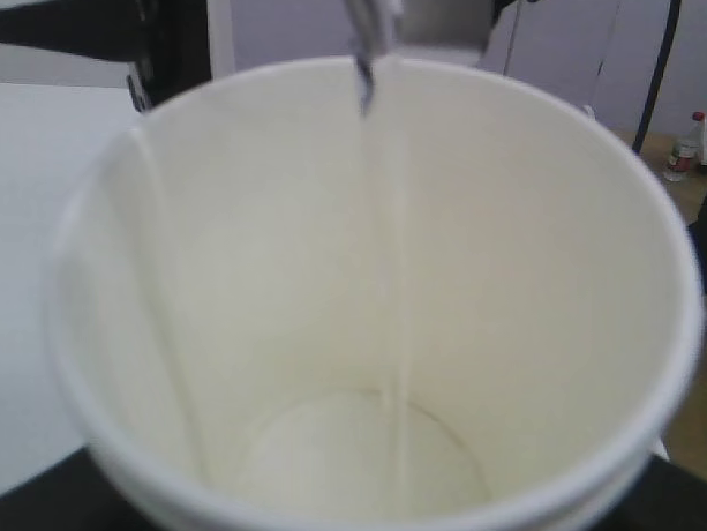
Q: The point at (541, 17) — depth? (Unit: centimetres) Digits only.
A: 127.0
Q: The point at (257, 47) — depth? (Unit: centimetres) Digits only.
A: 131.3
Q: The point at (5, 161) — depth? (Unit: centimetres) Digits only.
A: 42.2
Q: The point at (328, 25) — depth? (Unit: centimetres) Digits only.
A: 127.9
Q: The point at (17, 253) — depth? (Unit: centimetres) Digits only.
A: 34.0
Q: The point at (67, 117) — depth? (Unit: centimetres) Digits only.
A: 48.1
